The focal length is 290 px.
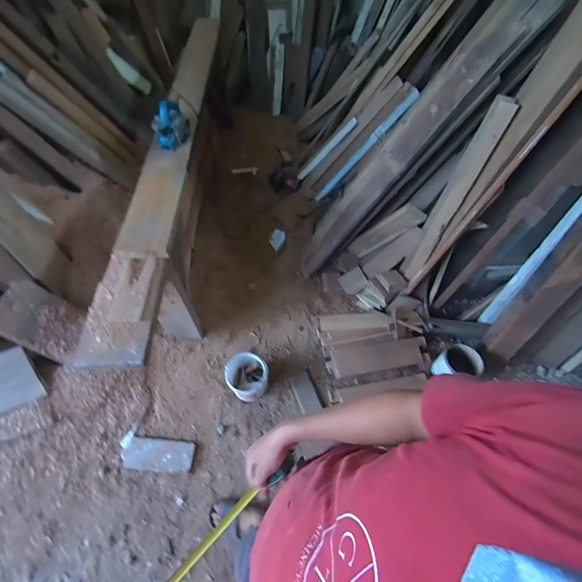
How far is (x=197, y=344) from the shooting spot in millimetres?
1536

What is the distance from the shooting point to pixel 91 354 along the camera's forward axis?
861 millimetres

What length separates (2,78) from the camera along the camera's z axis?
137.2 centimetres

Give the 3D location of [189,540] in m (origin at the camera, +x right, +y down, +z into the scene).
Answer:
(-0.394, 0.968, 1.126)

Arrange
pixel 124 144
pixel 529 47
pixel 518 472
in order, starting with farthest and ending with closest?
1. pixel 124 144
2. pixel 529 47
3. pixel 518 472

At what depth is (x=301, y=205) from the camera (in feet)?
6.902

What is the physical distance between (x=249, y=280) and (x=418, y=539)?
167.4 cm

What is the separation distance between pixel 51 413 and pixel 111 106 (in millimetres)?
1828

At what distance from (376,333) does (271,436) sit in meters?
1.088

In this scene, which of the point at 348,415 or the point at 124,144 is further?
the point at 124,144

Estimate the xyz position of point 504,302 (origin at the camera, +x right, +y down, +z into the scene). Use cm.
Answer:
(102.8, 5.5, 139.5)

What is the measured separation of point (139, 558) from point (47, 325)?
3.334 feet

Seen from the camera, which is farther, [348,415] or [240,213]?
[240,213]

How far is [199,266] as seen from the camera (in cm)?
184.6

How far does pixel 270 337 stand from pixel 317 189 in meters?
1.213

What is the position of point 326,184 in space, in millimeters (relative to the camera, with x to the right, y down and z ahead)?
(262, -785, 2136)

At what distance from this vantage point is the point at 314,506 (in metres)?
0.316

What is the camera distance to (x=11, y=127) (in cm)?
137.3

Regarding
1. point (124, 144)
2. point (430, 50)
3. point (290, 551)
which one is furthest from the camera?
point (124, 144)

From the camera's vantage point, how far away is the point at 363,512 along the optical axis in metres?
0.240

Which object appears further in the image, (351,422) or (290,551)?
(351,422)

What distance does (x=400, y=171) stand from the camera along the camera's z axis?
1.263 meters

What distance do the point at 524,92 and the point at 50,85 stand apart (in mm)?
2267
